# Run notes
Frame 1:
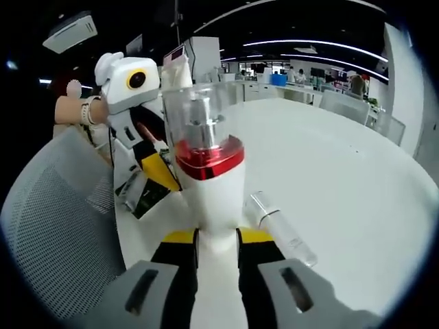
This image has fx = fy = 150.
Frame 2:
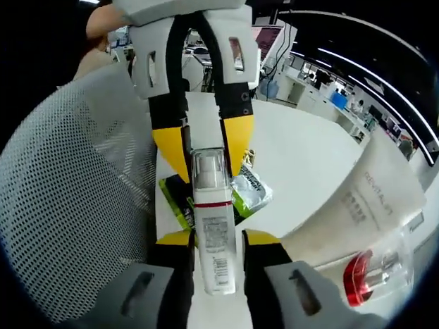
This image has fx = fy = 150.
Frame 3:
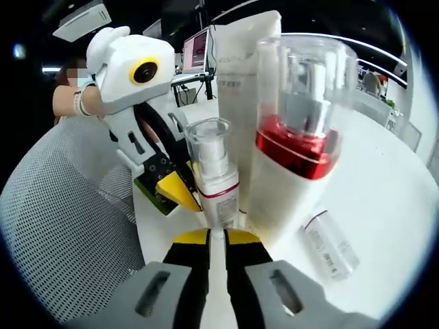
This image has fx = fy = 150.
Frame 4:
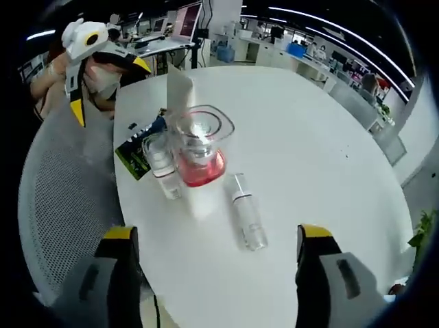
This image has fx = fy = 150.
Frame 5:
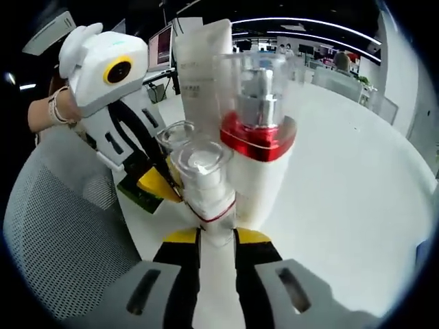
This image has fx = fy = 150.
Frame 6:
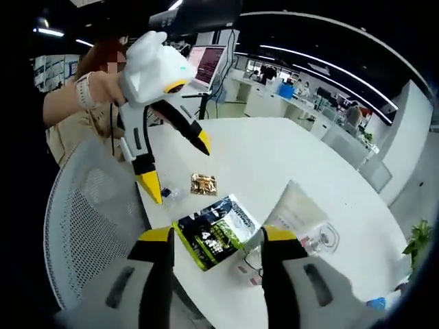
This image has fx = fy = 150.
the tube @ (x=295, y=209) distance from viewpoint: 0.130 metres
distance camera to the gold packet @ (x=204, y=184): 0.358 metres
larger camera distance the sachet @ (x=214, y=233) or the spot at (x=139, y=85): the sachet @ (x=214, y=233)
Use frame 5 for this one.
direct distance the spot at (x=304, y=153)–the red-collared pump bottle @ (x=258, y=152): 0.224 metres
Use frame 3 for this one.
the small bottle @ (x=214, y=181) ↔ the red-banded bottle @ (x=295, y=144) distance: 0.051 metres
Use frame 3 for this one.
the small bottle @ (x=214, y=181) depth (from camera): 0.084 metres
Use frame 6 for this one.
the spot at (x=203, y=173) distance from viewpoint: 0.390 metres
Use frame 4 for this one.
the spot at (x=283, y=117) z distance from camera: 0.393 metres
